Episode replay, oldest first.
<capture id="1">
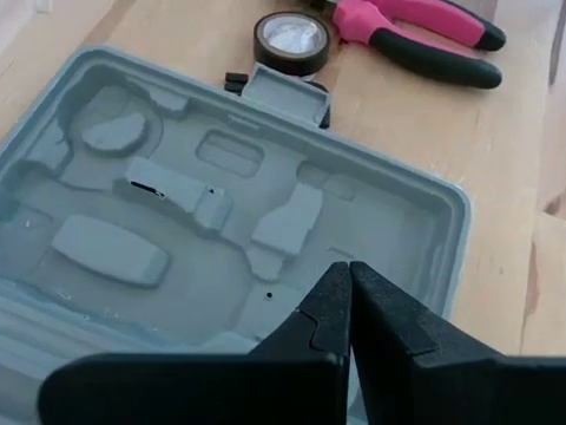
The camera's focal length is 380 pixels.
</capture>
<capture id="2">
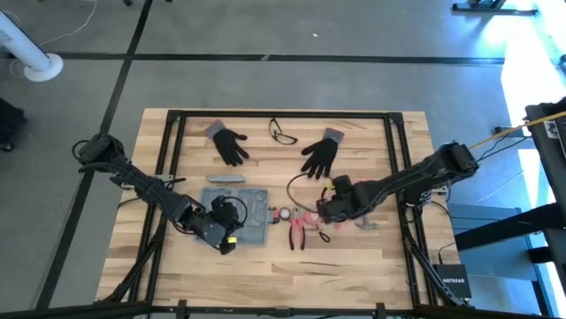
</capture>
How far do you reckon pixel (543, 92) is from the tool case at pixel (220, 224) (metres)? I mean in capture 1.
0.227 m
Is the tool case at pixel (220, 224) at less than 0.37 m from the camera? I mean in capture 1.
yes
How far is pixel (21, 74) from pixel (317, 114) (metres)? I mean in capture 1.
0.161 m
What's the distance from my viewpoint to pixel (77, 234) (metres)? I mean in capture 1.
0.172 m
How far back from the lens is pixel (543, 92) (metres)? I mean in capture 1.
0.242 m
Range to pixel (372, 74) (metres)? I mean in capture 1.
0.234 m
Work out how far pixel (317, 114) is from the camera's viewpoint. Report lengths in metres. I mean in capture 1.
0.190 m
